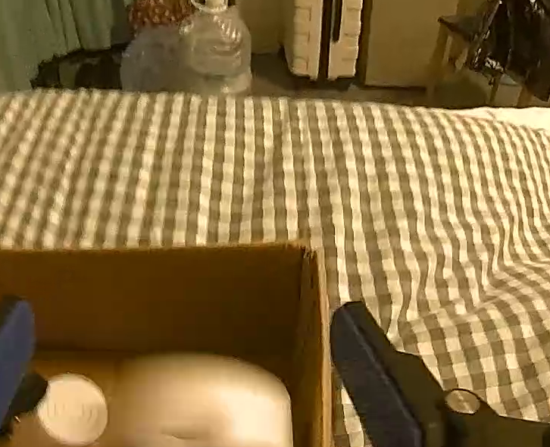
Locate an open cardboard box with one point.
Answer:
[314, 353]

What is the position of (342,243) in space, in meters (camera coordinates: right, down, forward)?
(0.051, 0.016, 0.353)

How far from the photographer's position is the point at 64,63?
1947 millimetres

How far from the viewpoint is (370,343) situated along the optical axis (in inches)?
4.25

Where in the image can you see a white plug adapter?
(67,425)

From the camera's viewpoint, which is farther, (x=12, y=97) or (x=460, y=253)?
(x=12, y=97)

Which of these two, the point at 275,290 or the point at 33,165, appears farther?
the point at 33,165

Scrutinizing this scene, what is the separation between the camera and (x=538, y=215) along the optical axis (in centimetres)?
41.3

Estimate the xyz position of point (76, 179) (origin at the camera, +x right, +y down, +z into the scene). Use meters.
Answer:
(-0.173, -0.038, 0.382)

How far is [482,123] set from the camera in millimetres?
473

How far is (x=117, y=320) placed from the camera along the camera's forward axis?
0.26 metres

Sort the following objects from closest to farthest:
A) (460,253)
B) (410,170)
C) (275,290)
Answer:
(275,290) → (460,253) → (410,170)

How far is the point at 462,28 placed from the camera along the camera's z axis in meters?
1.39

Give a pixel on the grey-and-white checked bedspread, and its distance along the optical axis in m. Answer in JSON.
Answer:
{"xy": [526, 247], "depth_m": 0.378}

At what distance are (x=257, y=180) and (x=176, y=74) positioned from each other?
1.36 metres

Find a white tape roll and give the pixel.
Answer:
(207, 421)

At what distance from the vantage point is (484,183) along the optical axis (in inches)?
16.48

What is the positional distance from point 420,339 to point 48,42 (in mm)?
2203

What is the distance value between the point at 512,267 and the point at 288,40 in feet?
5.65

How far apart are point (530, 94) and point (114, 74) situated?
1661 mm

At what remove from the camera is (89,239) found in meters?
0.35
